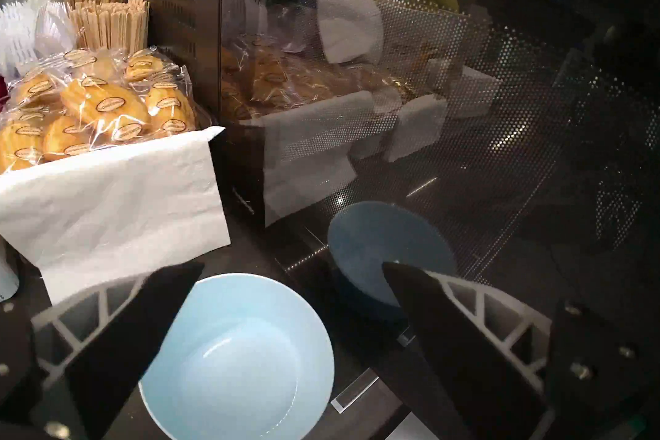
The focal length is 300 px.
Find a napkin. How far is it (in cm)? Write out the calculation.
Location: (107, 199)
Endpoints: (10, 244), (218, 191)
Apparent size = sqrt((218 - 10)**2 + (244 - 191)**2) = 215 px
Real size ~ 16.3 cm
Distance = focal length * real size / apparent size = 300 * 16.3 / 215 = 22.7 cm
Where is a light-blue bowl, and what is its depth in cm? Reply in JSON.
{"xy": [242, 365], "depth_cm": 20.9}
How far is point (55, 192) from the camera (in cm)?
18.1
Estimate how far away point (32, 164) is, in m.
0.201
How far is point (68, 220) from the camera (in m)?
0.198
